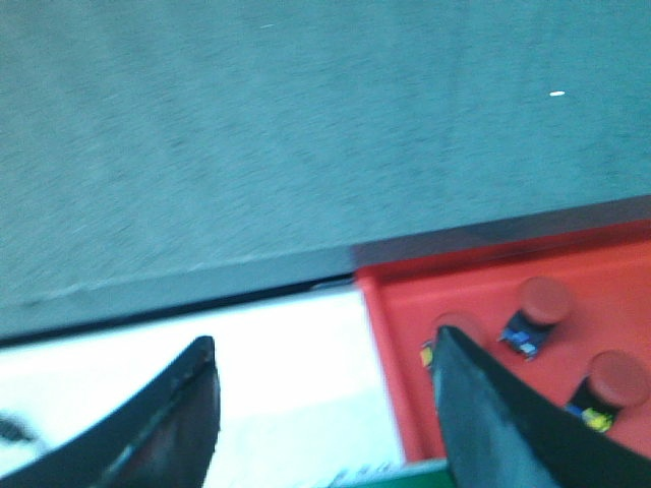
Looking through the camera, the spot at pixel [564, 110] is about 45.2 cm away.
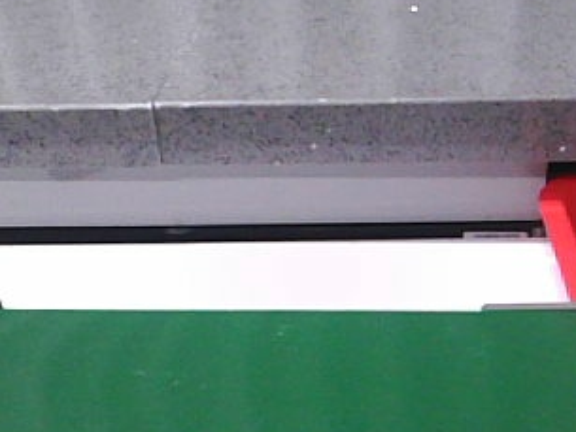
Looking through the camera, the spot at pixel [70, 340] is about 37.7 cm away.
